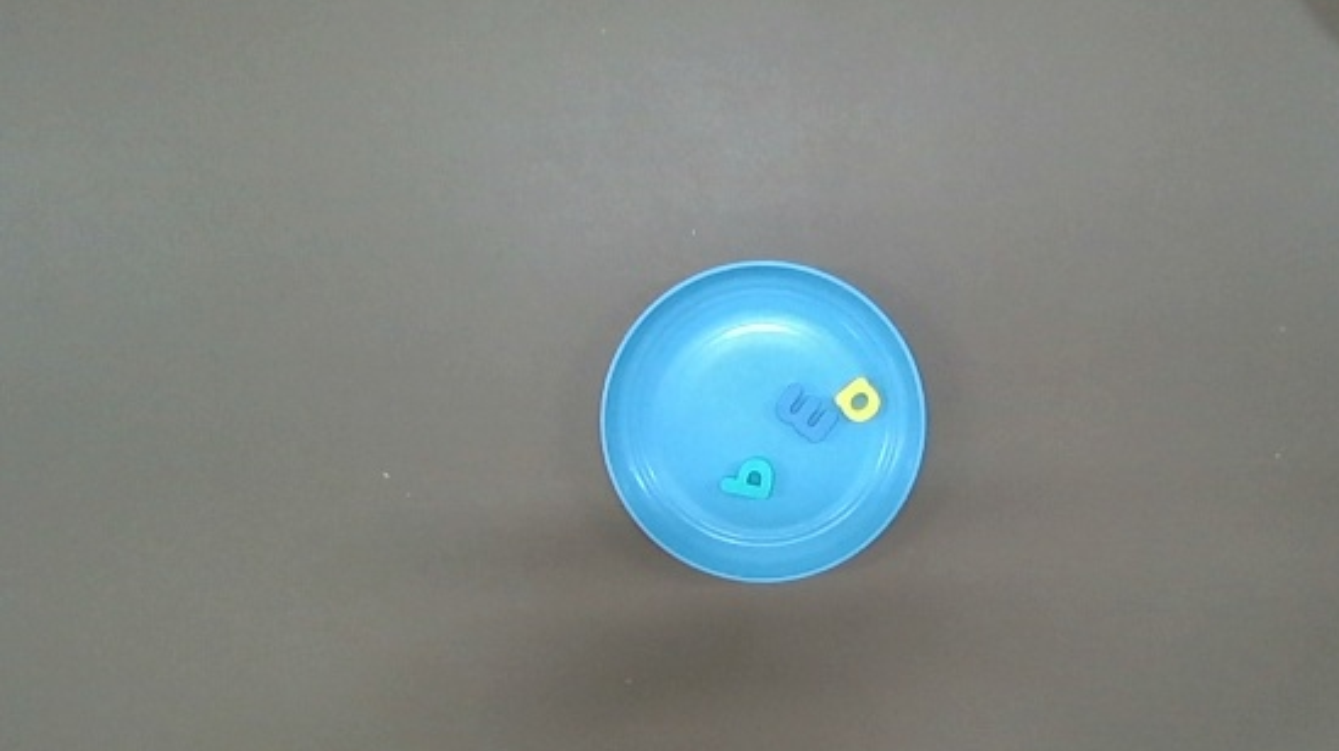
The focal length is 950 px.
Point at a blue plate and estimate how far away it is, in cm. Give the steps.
Pixel: (757, 476)
Endpoints: (649, 308), (877, 536)
Size in the image = √((877 - 649)² + (536 - 308)²) = 322 px
Physical size ≈ 19.8 cm
Distance from the camera = focal length × physical size / size in the image = 950 × 19.8 / 322 = 58.4 cm
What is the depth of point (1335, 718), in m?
0.652
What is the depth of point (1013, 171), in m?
0.586
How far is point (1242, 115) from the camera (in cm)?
58.7
